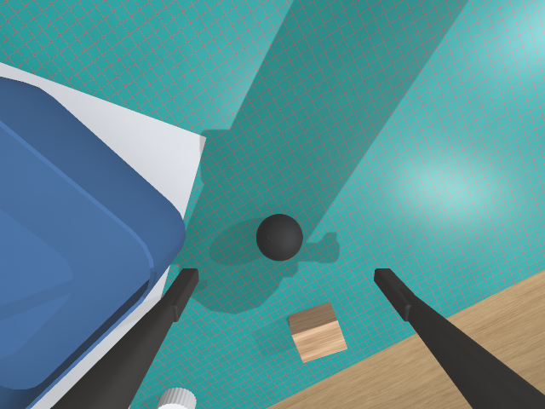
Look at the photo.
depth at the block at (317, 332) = 22.6 cm
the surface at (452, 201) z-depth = 22.6 cm
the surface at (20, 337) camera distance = 24.4 cm
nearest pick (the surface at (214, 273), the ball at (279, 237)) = the ball at (279, 237)
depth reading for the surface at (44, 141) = 14.9 cm
